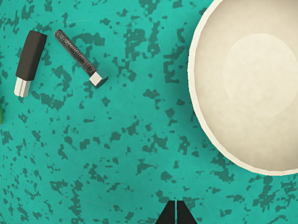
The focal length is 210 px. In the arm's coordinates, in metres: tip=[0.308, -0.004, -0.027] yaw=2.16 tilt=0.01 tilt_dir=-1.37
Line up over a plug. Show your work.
Plug: pixel (29, 61)
Going straight down, the gripper lands at: (176, 158)
Gap right in the image ≈ -0.116 m
Gap up in the image ≈ 0.082 m
Image right, in the arm's axes = (cos(yaw), sin(yaw)) = (cos(2.16), sin(2.16)) = (-0.556, 0.831)
Image up, in the arm's axes = (-sin(yaw), cos(yaw)) = (-0.831, -0.556)
Move = gap right × image right + gap up × image up = -0.116 × (-0.556, 0.831) + 0.082 × (-0.831, -0.556) = (-0.004, -0.142) m
Target = tip + move = (0.308, -0.004) + (-0.004, -0.142) = (0.304, -0.146) m
Length of the move = √((-0.004)² + (-0.142)²) = 0.142 m
Lined up before the move (within 0.02 m)? 0.142 ≥ 0.02, so no
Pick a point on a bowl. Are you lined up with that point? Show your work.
Bowl: pixel (274, 77)
Going straight down, the gripper lands at: (176, 158)
Gap right in the image ≈ 0.072 m
Gap up in the image ≈ 0.065 m
Image right, in the arm's axes = (cos(yaw), sin(yaw)) = (cos(2.16), sin(2.16)) = (-0.556, 0.831)
Image up, in the arm's axes = (-sin(yaw), cos(yaw)) = (-0.831, -0.556)
Move = gap right × image right + gap up × image up = 0.072 × (-0.556, 0.831) + 0.065 × (-0.831, -0.556) = (-0.094, 0.024) m
Target = tip + move = (0.308, -0.004) + (-0.094, 0.024) = (0.214, 0.020) m
Length of the move = √((-0.094)² + 0.024²) = 0.097 m
Lined up (within 0.02 m)? 0.097 ≥ 0.02, so no
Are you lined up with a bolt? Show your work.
Bolt: pixel (95, 74)
Going straight down, the gripper lands at: (176, 158)
Gap right in the image ≈ -0.056 m
Gap up in the image ≈ 0.066 m
Image right, in the arm's axes = (cos(yaw), sin(yaw)) = (cos(2.16), sin(2.16)) = (-0.556, 0.831)
Image up, in the arm's axes = (-sin(yaw), cos(yaw)) = (-0.831, -0.556)
Move = gap right × image right + gap up × image up = -0.056 × (-0.556, 0.831) + 0.066 × (-0.831, -0.556) = (-0.024, -0.083) m
Target = tip + move = (0.308, -0.004) + (-0.024, -0.083) = (0.284, -0.087) m
Length of the move = √((-0.024)² + (-0.083)²) = 0.086 m
Lined up (within 0.02 m)? 0.086 ≥ 0.02, so no
